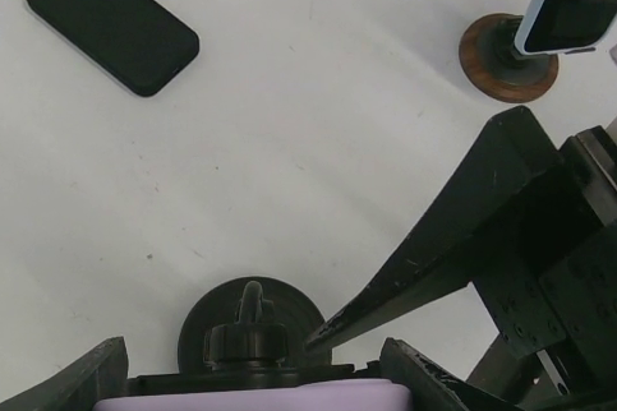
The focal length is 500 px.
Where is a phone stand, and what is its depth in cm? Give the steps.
Location: (507, 75)
Edge pixels: (472, 23), (538, 96)
Span in the image = sqrt((538 - 472)^2 + (96 - 23)^2) = 98 px
True span ≈ 9.2 cm
Distance from the camera = focal length * true span / span in the image = 500 * 9.2 / 98 = 46.9 cm
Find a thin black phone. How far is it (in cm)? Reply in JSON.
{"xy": [99, 9], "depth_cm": 43.4}
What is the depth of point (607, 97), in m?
0.47
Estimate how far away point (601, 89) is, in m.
0.47
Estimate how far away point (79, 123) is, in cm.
41.4
